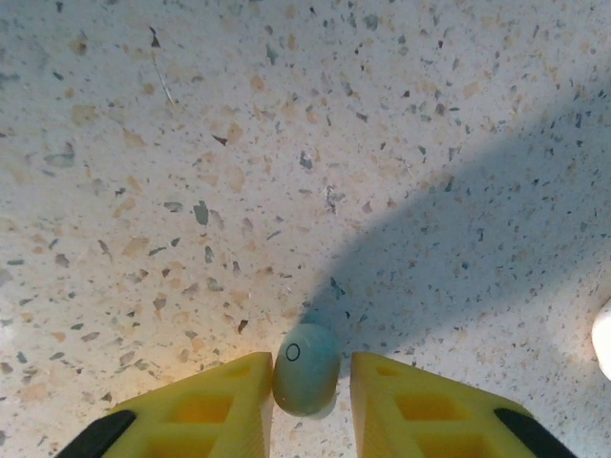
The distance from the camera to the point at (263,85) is 3 inches.
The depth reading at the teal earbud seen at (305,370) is 3 inches.
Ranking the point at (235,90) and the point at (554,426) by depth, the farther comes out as the point at (554,426).
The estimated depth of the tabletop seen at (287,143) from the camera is 3 inches.
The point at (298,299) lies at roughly 4 inches from the camera.
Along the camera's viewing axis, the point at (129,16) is 3 inches out.
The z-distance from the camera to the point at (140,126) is 3 inches.
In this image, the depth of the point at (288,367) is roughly 3 inches.
